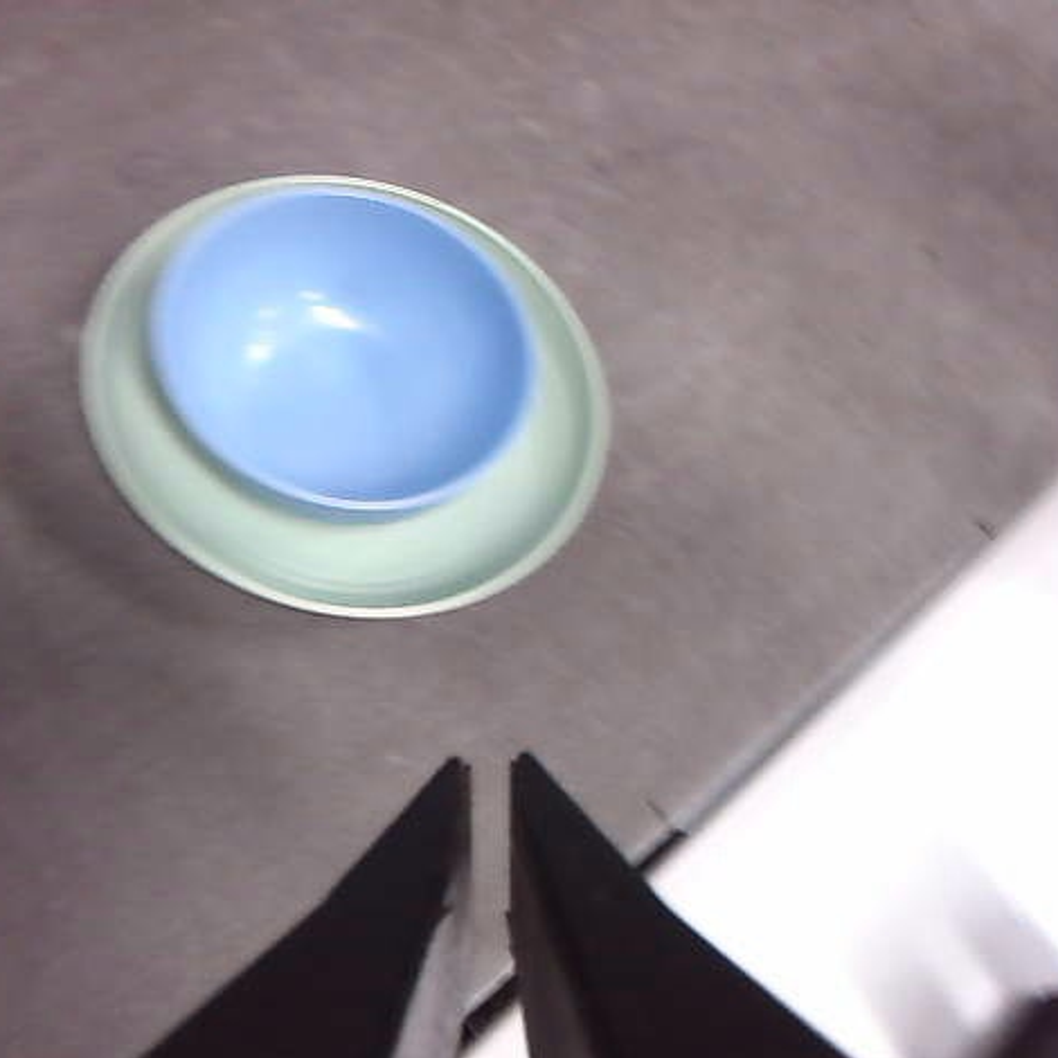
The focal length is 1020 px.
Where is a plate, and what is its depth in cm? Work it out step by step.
Location: (428, 557)
Opposite edges: (82, 397), (606, 397)
Size in the image = 606 - 82 = 524 px
True size ~ 20.9 cm
Depth = focal length * true size / size in the image = 1020 * 20.9 / 524 = 40.7 cm
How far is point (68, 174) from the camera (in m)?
0.440
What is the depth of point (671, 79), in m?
0.552
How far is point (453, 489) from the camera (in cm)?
38.9
